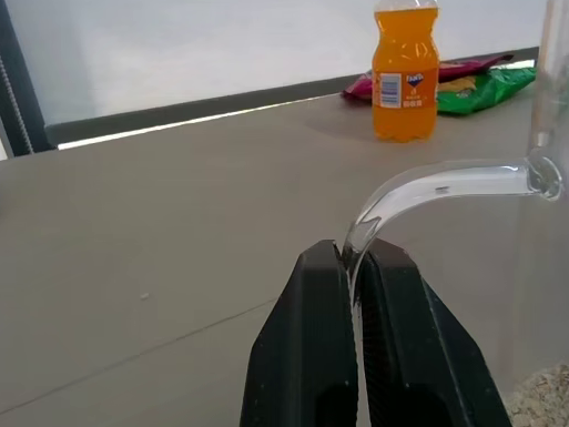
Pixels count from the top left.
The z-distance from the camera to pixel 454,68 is 52.5cm.
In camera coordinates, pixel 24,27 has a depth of 58.5cm.
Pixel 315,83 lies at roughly 80.0cm from the camera.
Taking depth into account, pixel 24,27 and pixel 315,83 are 45.3cm apart.
